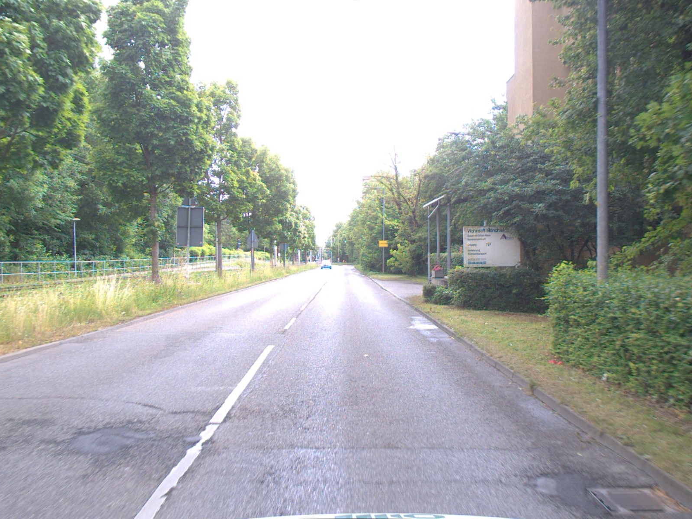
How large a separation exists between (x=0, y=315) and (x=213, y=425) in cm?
822

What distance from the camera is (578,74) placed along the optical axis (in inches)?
388

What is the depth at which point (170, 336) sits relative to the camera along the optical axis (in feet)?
45.9

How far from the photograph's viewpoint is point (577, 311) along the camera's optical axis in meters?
9.93

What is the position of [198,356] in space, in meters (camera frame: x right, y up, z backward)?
(-2.36, -1.48, -11.23)

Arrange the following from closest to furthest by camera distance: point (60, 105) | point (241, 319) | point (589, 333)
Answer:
point (589, 333) → point (60, 105) → point (241, 319)

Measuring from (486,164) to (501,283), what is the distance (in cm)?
372

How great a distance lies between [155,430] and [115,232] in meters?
58.0

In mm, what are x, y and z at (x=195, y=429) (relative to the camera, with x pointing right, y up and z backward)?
(-1383, -1489, -6440)

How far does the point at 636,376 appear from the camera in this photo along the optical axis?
780 cm

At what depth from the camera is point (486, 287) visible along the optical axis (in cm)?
2019

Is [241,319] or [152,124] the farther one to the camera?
[152,124]

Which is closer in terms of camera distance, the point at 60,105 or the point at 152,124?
the point at 60,105

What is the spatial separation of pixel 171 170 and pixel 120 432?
62.6 feet

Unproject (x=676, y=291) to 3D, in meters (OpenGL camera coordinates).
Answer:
(3.33, -0.30, -7.00)

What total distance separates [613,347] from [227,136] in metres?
31.6

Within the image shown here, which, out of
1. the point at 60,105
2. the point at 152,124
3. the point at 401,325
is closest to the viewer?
the point at 60,105

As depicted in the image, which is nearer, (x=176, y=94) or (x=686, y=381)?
(x=686, y=381)

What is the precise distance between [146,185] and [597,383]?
2091 centimetres

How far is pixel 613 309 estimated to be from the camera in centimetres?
842

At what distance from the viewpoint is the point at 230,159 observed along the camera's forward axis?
37.6 meters

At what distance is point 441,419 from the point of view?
694 cm

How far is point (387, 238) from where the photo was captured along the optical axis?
74.6 metres
